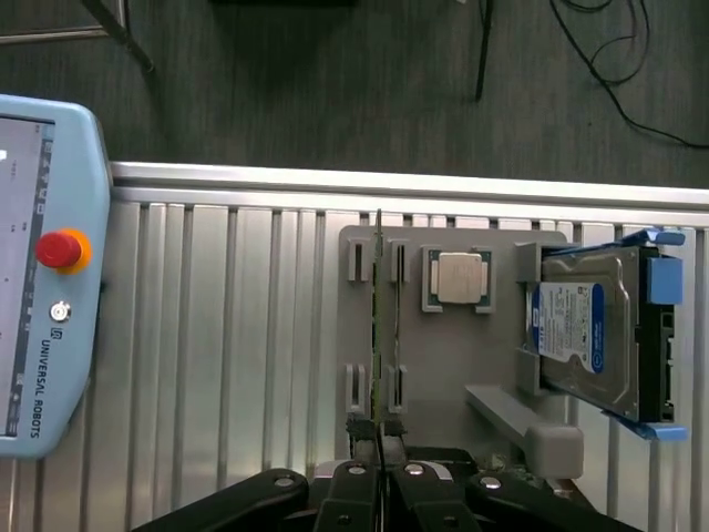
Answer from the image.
Does pixel (196,447) lie beyond 21 in of the camera? Return a boolean.
false
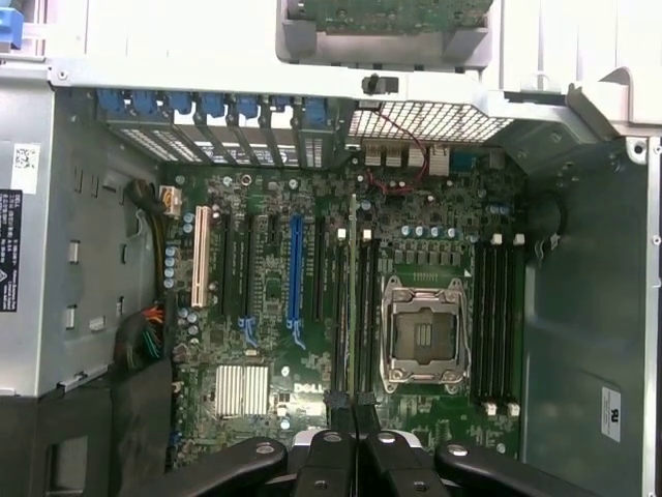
Does pixel (429,176) lie beyond 5 in of the camera? Return a boolean.
true
